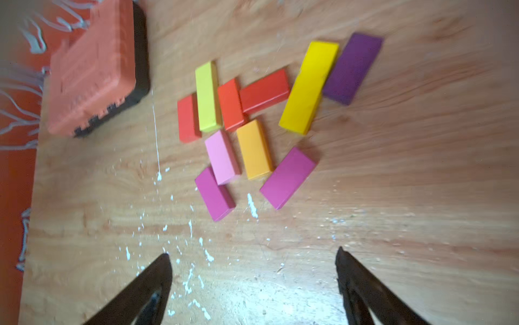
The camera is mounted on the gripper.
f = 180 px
**Question:** How distant is the pink rectangular block at <224, 164> from the red rectangular block at <228, 90>, in cm? Roughly is fine.
**Answer:** 9

**Question:** Looking at this picture, how long is the pink rectangular block at <224, 164>, in cm? Roughly is fine.
**Answer:** 6

**Question:** Not the length, the width: how wide is the pink rectangular block at <224, 164>, in cm? Roughly is fine.
**Answer:** 3

**Question:** Longest side of the red rectangular block at <228, 90> — how long, in cm? Roughly is fine.
**Answer:** 6

**Question:** How far is the red rectangular block at <228, 90> from me, looking through this camera, in cm? Roughly is fine.
**Answer:** 25

